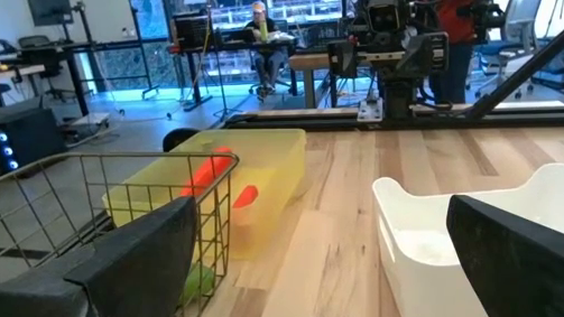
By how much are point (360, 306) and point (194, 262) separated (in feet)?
0.510

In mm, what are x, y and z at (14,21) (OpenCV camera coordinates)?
(-3022, -1544, 4083)

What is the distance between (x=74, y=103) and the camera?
14.507ft

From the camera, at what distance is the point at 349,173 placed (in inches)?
22.39

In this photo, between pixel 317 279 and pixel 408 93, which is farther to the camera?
pixel 408 93

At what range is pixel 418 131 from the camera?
713 mm

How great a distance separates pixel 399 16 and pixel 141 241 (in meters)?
0.552

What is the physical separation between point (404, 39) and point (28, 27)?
4938 millimetres

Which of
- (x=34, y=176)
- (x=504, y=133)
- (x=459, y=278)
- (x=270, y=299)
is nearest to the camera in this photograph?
(x=459, y=278)

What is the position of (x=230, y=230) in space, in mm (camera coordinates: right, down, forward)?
(-51, 72, 367)

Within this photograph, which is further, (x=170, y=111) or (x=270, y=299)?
(x=170, y=111)

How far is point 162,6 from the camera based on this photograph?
173.96 inches

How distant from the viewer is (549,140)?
603mm

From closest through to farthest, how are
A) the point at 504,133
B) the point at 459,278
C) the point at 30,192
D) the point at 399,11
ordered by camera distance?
the point at 459,278 < the point at 399,11 < the point at 504,133 < the point at 30,192

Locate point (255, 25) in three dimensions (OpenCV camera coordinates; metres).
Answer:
(-0.300, -1.496, 4.041)

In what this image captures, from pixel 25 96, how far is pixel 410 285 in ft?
13.690

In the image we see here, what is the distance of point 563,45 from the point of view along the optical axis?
2.039 feet

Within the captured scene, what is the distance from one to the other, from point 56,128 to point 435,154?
140.25 inches

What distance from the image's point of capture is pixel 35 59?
11.842 feet

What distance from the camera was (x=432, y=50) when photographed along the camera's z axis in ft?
1.686

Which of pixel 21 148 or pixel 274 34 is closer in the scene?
pixel 21 148

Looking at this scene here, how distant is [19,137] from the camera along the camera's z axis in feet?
9.846

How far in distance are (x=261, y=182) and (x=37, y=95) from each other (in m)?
3.732
